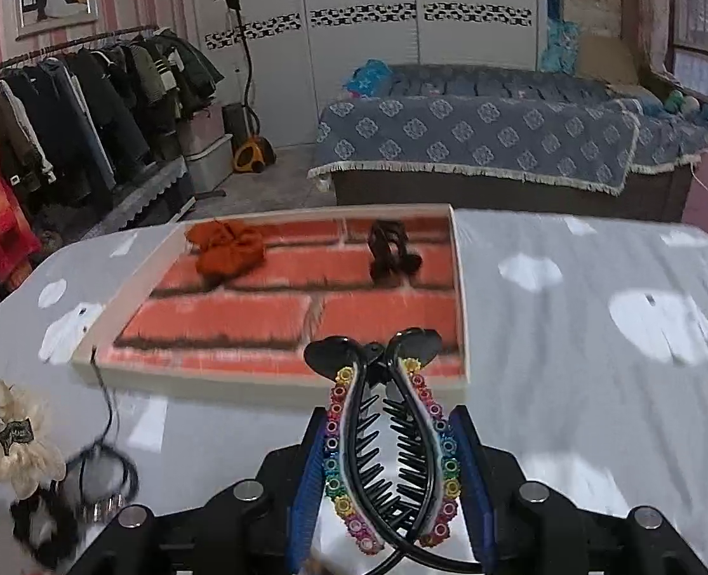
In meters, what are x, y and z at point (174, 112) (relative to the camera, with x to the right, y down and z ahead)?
(-1.092, -1.066, 2.025)

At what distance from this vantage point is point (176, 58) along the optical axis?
1.99 metres

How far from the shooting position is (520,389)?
0.24 metres

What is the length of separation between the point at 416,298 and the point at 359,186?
51.54 inches

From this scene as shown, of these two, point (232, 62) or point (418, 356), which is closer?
point (418, 356)

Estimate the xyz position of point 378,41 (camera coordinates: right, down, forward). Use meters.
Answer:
(0.161, -2.111, 2.877)

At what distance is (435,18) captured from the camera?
268.1cm

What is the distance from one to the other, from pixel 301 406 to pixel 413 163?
137.1 cm

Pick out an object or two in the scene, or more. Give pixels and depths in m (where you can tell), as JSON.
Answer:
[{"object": "desk", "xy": [640, 425], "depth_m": 0.195}, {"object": "hair clip", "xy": [389, 463]}, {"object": "tray", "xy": [291, 304], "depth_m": 0.353}]

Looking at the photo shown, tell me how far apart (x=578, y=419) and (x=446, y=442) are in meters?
0.17

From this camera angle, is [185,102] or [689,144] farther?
[185,102]

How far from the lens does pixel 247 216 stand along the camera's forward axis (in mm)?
450

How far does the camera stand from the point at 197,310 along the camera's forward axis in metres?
0.37

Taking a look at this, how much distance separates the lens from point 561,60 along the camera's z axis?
264.0 centimetres

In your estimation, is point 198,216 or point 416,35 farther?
point 416,35

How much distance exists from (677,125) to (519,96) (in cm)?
120.8

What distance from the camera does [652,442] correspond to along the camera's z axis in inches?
7.21

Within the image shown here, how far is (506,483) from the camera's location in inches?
2.83
